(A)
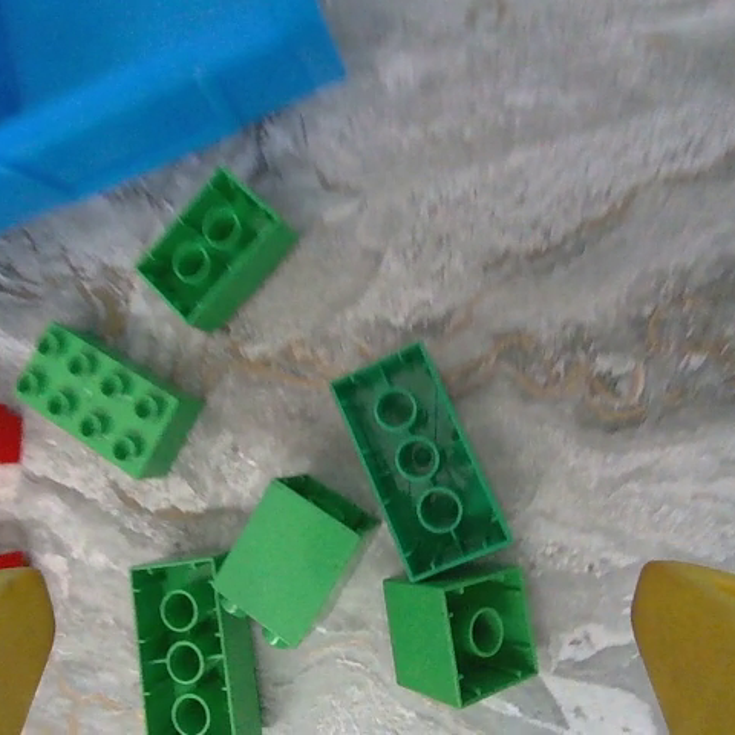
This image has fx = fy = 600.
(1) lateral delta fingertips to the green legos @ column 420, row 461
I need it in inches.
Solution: Right: 1 inch.
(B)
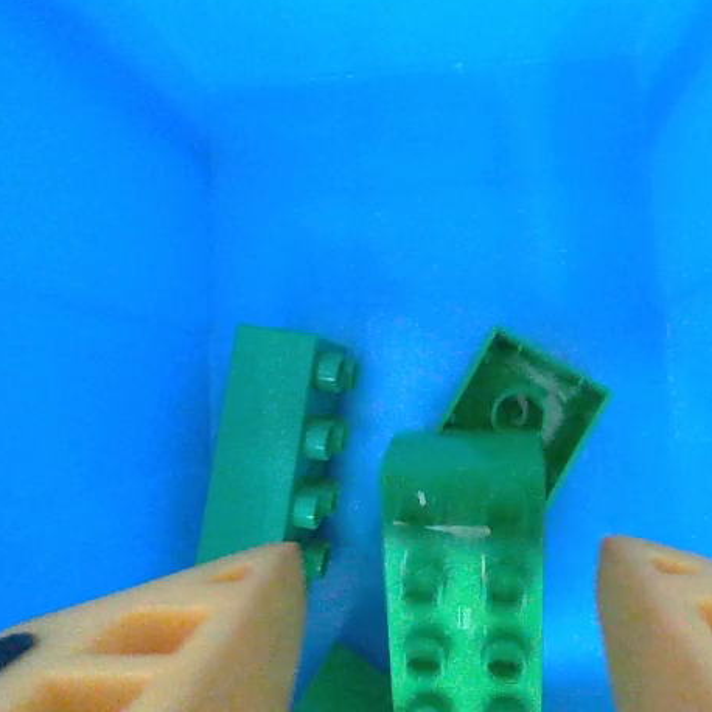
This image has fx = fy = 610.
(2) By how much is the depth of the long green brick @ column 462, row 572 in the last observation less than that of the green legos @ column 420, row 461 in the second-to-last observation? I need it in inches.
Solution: 4 inches.
